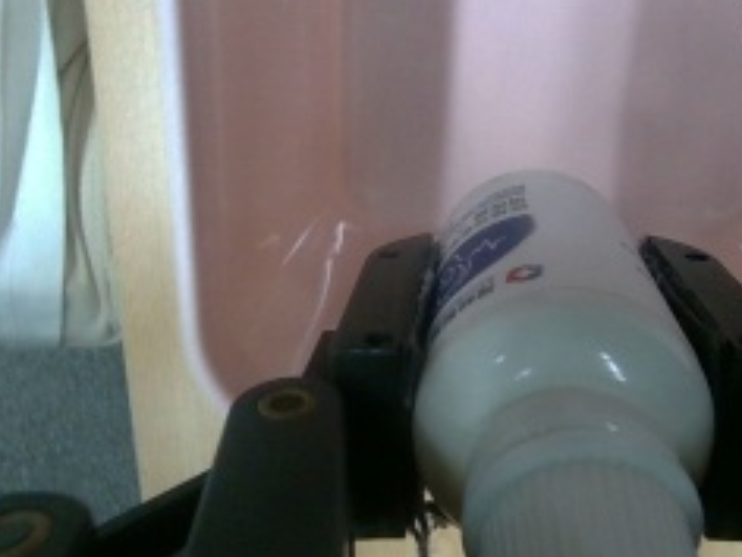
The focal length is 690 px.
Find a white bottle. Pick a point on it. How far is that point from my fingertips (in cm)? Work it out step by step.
Where the fingertips would meet: pixel (521, 303), depth ≈ 11.2 cm
White bottle: pixel (564, 413), depth ≈ 6.5 cm
Ahead = object depth − fingertip depth = 6.5 − 11.2 = -4.7 cm
Right of the fingertips ≈ 0.0 cm
Down from the fingertips ≈ 0.8 cm
Distance = √(ahead² + right² + down²) = √((-4.7)² + 0.0² + 0.8²) = 4.8 cm
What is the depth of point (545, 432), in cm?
6.4
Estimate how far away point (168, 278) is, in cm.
24.7
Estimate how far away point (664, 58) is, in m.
0.221
